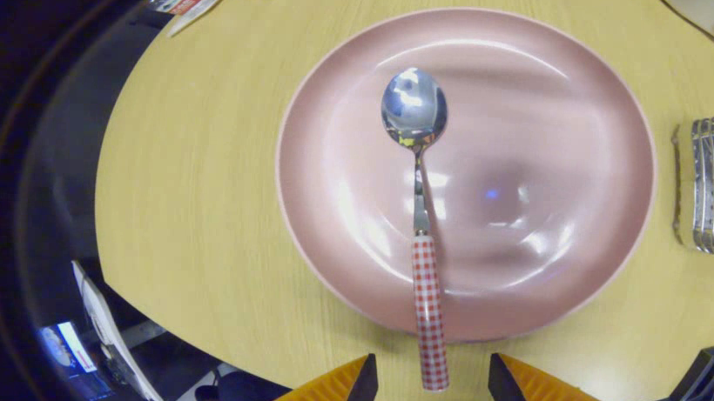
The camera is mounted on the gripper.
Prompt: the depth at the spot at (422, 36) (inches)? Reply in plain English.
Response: The camera is 5.6 inches from the spot at (422, 36).

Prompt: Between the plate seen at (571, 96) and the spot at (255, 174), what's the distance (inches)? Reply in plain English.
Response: I'd say 8.1 inches.

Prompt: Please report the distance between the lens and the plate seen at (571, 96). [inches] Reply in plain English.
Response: Roughly 4.5 inches from the viewpoint.

